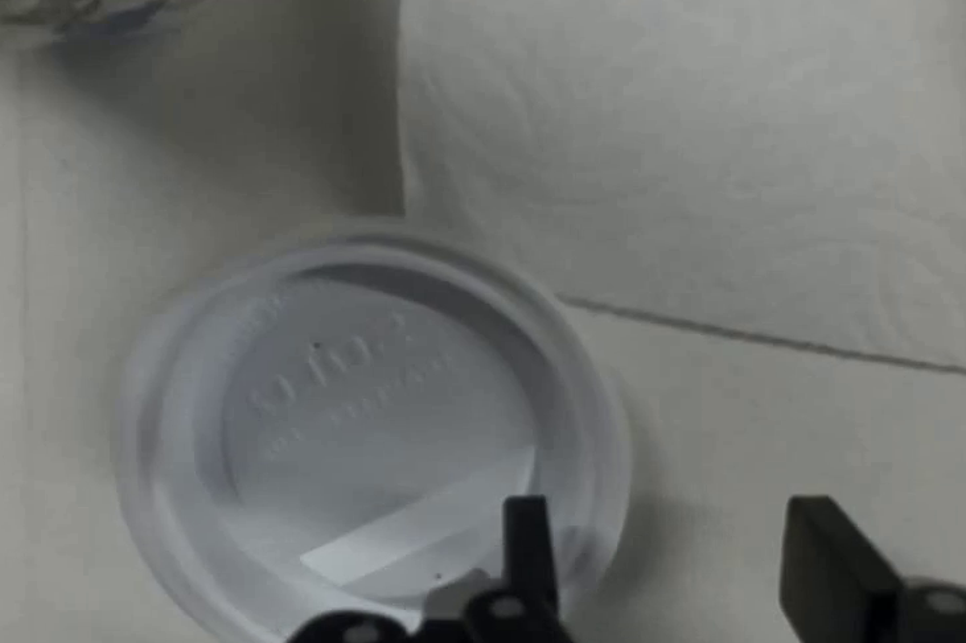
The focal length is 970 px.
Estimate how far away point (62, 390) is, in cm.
20.8
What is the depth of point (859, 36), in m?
0.15
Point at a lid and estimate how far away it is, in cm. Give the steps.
Location: (364, 388)
Edge pixels: (117, 464), (616, 398)
Size in pixels = √((616 - 117)² + (464 - 398)²) = 503 px
Real size ≈ 9.5 cm
Depth = focal length × real size / size in pixels = 970 × 9.5 / 503 = 18.3 cm
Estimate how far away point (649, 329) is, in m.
0.18
